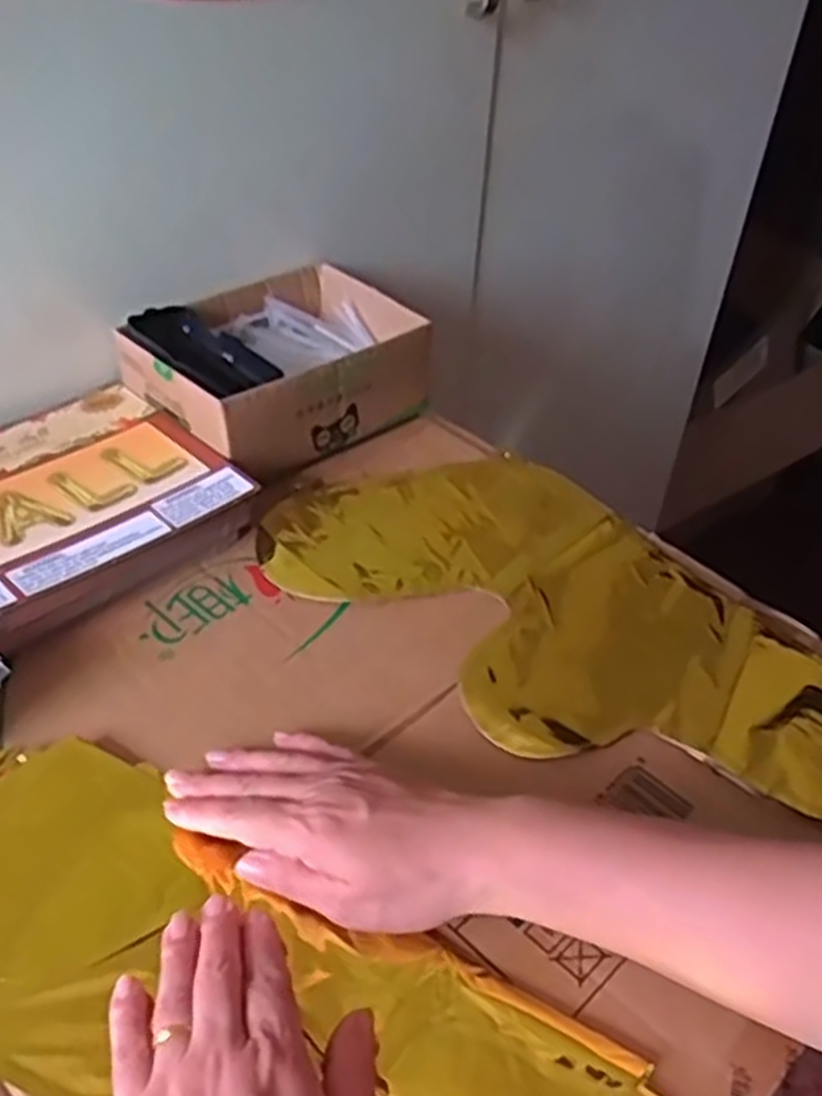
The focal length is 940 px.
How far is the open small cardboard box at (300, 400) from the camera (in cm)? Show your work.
Endpoints: (160, 408), (427, 319)
Real size: about 20.3 cm
Size in pixels = sqrt((427 - 160)^2 + (408 - 319)^2) = 281 px
Depth = focal length * real size / size in pixels = 940 * 20.3 / 281 = 67.9 cm
